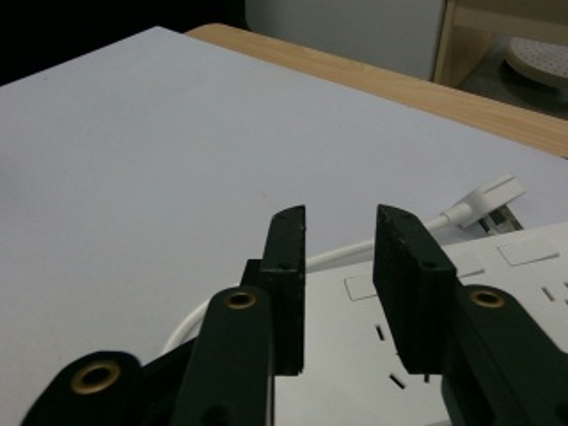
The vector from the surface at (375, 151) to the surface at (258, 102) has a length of 5.5 inches.
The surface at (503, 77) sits 62.2 inches from the camera.
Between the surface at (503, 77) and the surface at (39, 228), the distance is 71.0 inches.
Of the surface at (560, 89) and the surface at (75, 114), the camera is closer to the surface at (75, 114).
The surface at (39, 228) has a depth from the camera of 11.3 inches.
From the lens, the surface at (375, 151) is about 12.4 inches away.
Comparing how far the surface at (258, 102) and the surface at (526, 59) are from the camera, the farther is the surface at (526, 59).
